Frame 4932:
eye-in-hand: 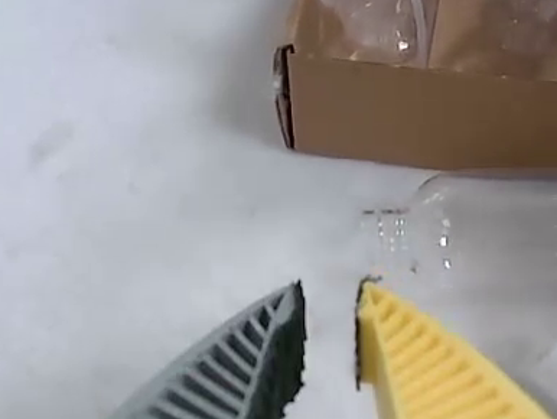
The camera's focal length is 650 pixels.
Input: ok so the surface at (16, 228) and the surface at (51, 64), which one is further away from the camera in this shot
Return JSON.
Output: {"result": "surface at (51, 64)"}
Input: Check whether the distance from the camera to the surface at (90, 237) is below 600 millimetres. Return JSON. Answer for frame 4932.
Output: {"result": true}
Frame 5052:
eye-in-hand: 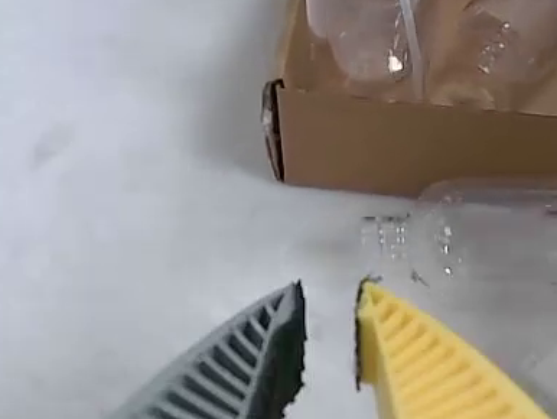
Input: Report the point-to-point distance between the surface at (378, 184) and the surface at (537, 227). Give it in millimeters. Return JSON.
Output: {"result_mm": 65}
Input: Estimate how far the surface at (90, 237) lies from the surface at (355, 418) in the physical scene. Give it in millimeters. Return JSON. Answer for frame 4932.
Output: {"result_mm": 130}
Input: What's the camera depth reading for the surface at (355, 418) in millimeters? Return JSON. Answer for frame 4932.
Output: {"result_mm": 220}
